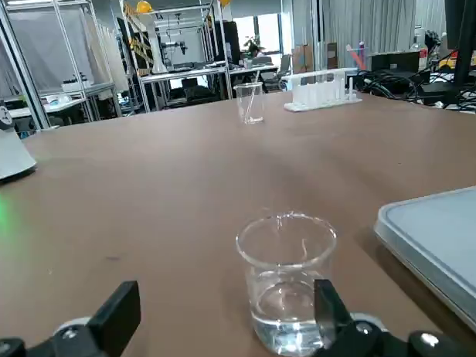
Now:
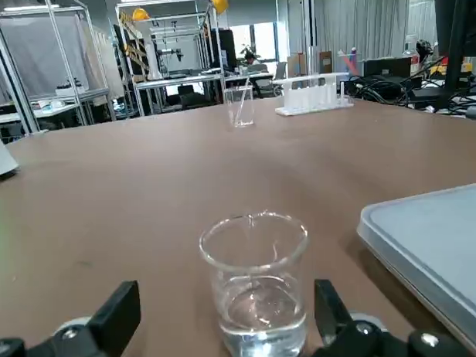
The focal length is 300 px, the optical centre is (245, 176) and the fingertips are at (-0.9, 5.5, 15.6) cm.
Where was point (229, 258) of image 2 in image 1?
[261, 255]
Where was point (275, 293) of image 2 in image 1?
[301, 288]
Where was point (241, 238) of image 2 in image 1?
[271, 237]
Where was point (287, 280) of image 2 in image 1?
[314, 276]
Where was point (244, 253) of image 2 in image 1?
[275, 251]
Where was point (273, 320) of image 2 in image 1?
[300, 312]
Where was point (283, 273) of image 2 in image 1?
[312, 271]
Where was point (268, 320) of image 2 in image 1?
[296, 312]
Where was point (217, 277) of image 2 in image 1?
[250, 272]
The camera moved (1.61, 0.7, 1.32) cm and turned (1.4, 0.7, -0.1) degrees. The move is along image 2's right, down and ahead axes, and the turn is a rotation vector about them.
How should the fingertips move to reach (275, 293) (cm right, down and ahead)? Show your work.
Match in image 1: (301, 288)
Lens distortion: small
Without the rotation = (301, 288) rotated by (-1.4, -0.7, 0.1) degrees = (298, 296)
Shift in x = 298 − 275 = 23 px
Pixels from centre = 298 − 245 = 53 px
Depth = (focal length × move right − pixels from centre × move ahead) / shift = (300 × 1.61 − 53 × 1.32) / 23 = (483 − 69.96) / 23 = 413.04 / 23 = 18.0 cm
Right of the camera = (x − centre x) × depth / focal length = (275 − 245) × 18.0 / 300 = 1.8 cm
Down from the camera = (y − centre y) × depth / focal length = (293 − 176) × 18.0 / 300 = 7.0 cm
Offset = (right, down, depth) − fingertips = (1.8, 7.0, 18.0) − (-0.9, 5.5, 15.6) = (2.7, 1.5, 2.4) cm
Between the fingers? no
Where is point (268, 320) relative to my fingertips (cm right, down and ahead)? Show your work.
Match in image 1: (296, 312)
Lens distortion: small
Without the rotation = (296, 312) rotated by (-1.4, -0.7, 0.1) degrees = (293, 321)
Shift in x = 293 − 268 = 25 px
Pixels from centre = 293 − 245 = 48 px
Depth = (focal length × move right − pixels from centre × move ahead) / shift = (300 × 1.61 − 48 × 1.32) / 25 = (483 − 63.36) / 25 = 419.64 / 25 = 16.8 cm
Right of the camera = (x − centre x) × depth / focal length = (268 − 245) × 16.8 / 300 = 1.3 cm
Down from the camera = (y − centre y) × depth / focal length = (320 − 176) × 16.8 / 300 = 8.1 cm
Offset = (right, down, depth) − fingertips = (1.3, 8.1, 16.8) − (-0.9, 5.5, 15.6) = (2.2, 2.6, 1.2) cm
Between the fingers? no
